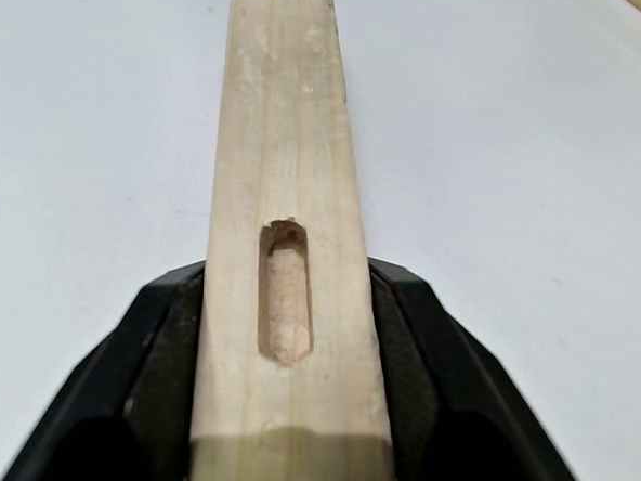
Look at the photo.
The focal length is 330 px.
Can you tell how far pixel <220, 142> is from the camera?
9.6 centimetres

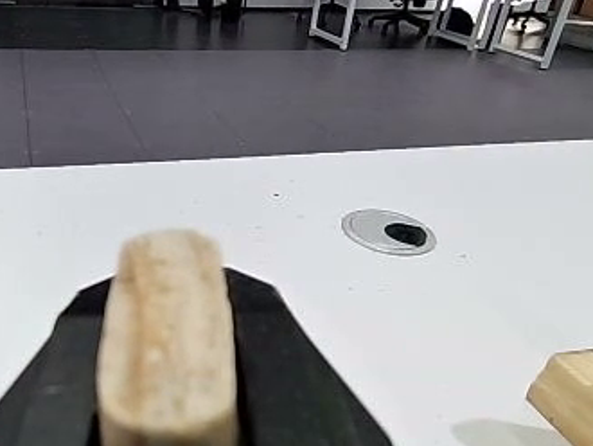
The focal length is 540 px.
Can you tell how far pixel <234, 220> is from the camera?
33.3 centimetres

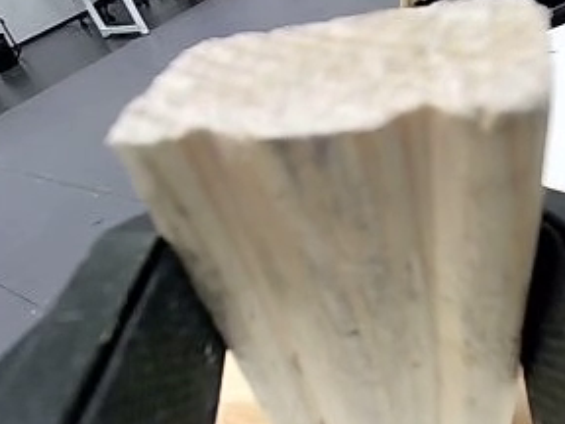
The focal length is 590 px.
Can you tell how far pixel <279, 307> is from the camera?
7.6 centimetres

